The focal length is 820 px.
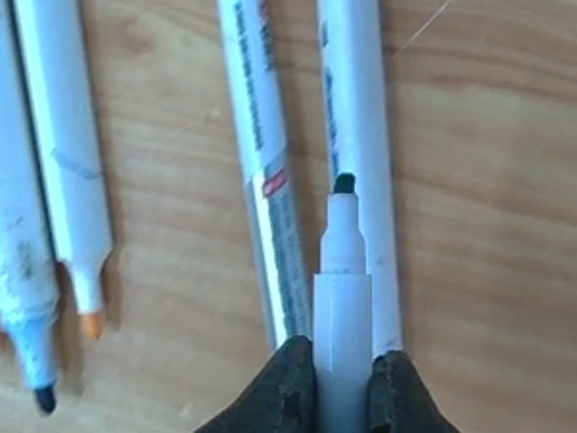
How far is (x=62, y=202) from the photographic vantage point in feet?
0.622

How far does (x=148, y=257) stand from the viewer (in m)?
0.199

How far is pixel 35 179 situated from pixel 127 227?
0.90 inches

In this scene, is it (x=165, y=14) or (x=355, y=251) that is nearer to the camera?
(x=355, y=251)

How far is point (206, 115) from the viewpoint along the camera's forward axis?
0.192 metres

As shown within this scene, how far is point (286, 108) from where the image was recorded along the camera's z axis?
0.614 ft

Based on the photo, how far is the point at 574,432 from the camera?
0.181 m

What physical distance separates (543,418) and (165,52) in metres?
0.120

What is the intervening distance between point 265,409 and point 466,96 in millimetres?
97

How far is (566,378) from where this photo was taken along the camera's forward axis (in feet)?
0.590

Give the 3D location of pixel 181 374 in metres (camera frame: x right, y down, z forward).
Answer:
(-0.025, 0.038, 0.200)

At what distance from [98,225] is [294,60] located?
5.8 centimetres

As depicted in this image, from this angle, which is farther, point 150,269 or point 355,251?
point 150,269

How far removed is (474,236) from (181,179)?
0.069m

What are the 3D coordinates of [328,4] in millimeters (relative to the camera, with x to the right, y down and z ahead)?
(9, -44, 174)

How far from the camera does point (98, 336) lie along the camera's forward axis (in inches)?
7.84

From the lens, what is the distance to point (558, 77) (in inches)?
6.81

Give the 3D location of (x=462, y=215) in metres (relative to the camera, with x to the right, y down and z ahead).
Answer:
(0.039, 0.000, 0.181)

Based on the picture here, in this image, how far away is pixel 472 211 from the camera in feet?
0.592

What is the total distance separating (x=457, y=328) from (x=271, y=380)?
0.076m
